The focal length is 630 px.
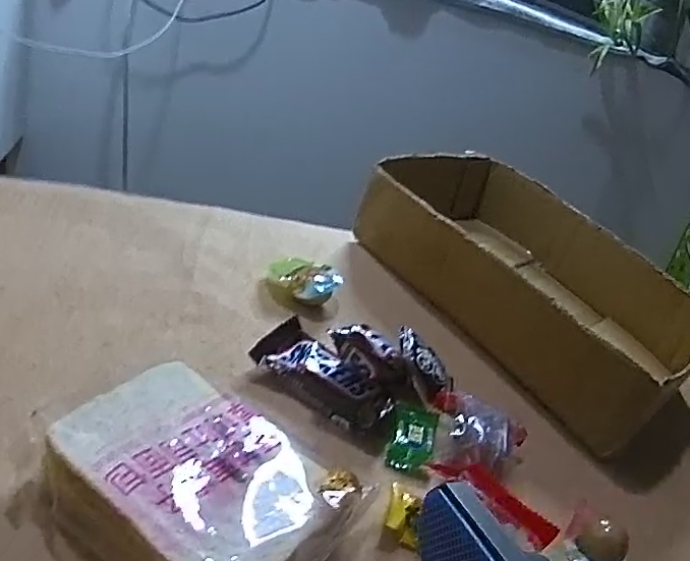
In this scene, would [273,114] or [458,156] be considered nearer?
[458,156]

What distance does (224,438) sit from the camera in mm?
232

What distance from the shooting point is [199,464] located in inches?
8.52

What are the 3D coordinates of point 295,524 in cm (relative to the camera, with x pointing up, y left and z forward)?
(-8.4, 1.4, 20.7)

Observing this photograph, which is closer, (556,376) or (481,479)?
(481,479)

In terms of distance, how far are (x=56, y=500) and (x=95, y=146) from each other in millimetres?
704

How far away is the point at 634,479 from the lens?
34.4cm

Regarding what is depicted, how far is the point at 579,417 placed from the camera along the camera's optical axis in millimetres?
353

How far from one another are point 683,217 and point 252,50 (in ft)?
2.594

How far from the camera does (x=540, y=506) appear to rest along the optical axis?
303 mm

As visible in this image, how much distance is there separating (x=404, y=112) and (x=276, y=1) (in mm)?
230

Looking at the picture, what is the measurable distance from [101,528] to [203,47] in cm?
69.7

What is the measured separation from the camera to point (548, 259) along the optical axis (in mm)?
529

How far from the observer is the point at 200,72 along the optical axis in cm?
78.2

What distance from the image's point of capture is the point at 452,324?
0.423m

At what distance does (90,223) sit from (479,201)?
13.57 inches

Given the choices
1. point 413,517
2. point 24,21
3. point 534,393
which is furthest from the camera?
point 24,21

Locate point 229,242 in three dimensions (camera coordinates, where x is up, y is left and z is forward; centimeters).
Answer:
(2.6, 7.9, 42.4)

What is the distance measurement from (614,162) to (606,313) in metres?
0.542

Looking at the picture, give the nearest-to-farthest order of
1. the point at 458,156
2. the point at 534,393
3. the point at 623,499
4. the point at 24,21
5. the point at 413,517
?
the point at 413,517 < the point at 623,499 < the point at 534,393 < the point at 458,156 < the point at 24,21

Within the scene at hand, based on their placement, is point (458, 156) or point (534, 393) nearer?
point (534, 393)

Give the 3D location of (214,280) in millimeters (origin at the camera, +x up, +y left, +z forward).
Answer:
(0, 81, 382)

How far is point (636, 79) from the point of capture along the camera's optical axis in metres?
0.865
